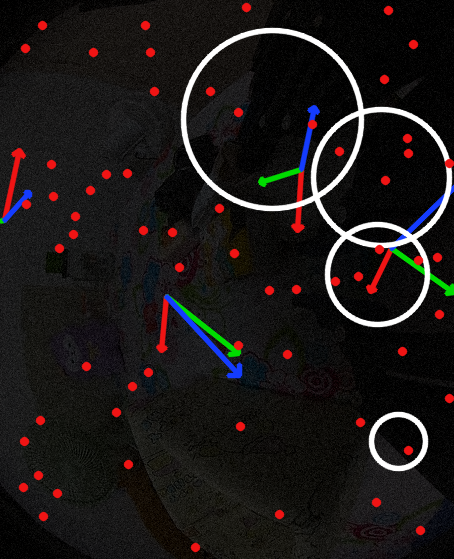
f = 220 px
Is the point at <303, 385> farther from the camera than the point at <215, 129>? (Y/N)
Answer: N.
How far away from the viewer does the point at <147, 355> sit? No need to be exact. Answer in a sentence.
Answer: The point at <147, 355> sits 310 mm from the camera.
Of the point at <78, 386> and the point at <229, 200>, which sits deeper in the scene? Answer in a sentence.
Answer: Between the point at <78, 386> and the point at <229, 200>, the greater distance from the camera belongs to the point at <78, 386>.
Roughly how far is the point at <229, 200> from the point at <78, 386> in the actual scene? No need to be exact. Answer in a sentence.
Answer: The point at <229, 200> and the point at <78, 386> are 626 mm apart.
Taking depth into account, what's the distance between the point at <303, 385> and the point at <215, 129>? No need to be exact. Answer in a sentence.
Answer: From the point at <303, 385> to the point at <215, 129> it is 287 mm.
